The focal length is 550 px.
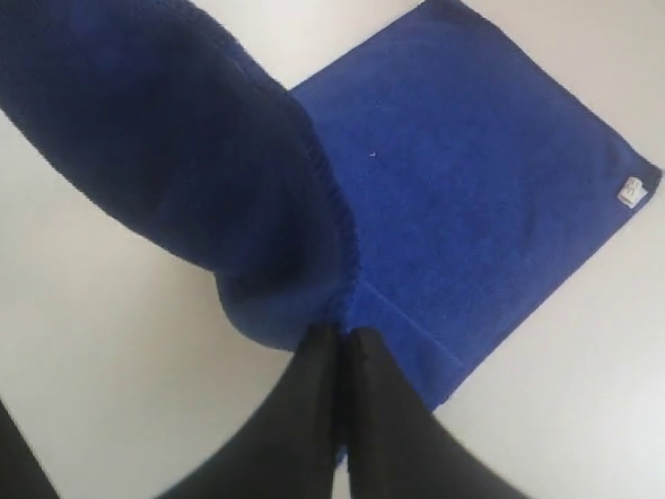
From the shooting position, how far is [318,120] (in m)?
0.490

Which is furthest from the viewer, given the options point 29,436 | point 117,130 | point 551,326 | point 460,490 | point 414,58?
point 414,58

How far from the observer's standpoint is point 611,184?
50.2 centimetres

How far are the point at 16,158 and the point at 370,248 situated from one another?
29.3cm

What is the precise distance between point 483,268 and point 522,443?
133 millimetres

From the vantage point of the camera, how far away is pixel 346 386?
0.102 m

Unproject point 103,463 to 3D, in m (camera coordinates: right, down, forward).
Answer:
(-0.151, 0.140, 0.379)

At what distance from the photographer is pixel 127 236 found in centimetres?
43.7

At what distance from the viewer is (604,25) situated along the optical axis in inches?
22.75

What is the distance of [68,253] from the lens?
0.427 m

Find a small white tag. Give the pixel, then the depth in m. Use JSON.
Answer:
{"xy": [630, 189], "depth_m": 0.501}

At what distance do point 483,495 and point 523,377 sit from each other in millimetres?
397

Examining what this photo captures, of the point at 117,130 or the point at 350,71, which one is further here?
the point at 350,71

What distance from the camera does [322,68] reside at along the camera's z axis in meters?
0.517

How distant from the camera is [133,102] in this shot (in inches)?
6.10

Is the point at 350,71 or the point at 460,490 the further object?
the point at 350,71

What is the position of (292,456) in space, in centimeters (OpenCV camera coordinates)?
(-0.5, 2.6, 7.2)

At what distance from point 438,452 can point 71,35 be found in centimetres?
13.5
